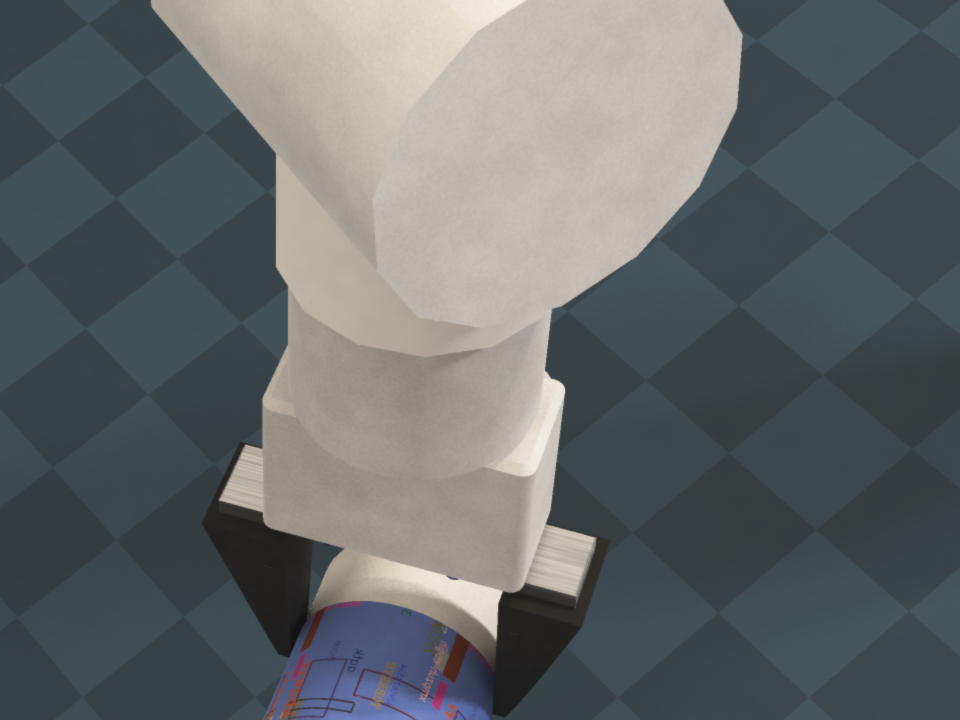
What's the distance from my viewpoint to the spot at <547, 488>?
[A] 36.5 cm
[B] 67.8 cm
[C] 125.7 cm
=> [B]
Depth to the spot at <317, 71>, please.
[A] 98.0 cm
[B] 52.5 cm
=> [B]
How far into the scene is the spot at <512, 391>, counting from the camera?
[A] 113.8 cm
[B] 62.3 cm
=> [B]
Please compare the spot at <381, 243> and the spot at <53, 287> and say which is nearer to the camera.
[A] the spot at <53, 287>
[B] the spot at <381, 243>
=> [B]
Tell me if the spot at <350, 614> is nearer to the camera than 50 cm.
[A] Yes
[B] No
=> [B]
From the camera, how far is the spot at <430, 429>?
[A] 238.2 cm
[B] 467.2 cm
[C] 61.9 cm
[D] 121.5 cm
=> [C]
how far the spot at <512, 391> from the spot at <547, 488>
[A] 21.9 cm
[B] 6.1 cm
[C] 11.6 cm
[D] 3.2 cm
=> [B]
